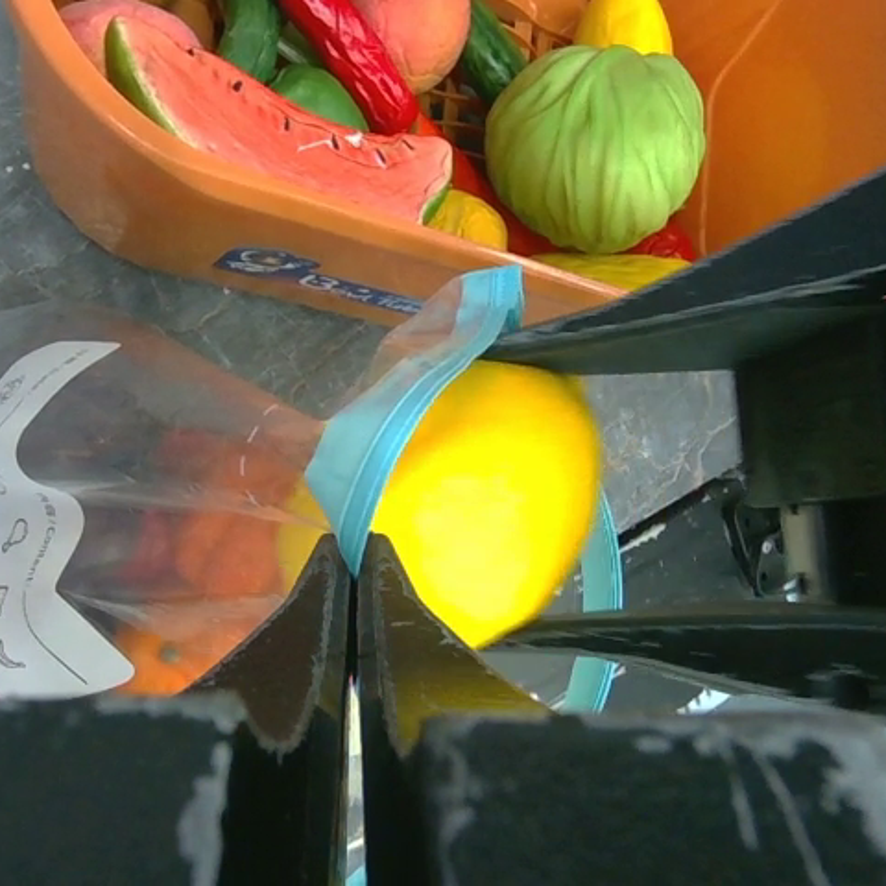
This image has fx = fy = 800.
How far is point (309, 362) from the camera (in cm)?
40.8
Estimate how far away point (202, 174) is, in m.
0.21
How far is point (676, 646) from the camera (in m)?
0.16
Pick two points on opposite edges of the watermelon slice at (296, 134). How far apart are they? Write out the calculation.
Actual span ≈ 13.8 cm
Edge pixels: (107, 60), (444, 192)
Apparent span = √((444 - 107)² + (192 - 60)²) = 362 px
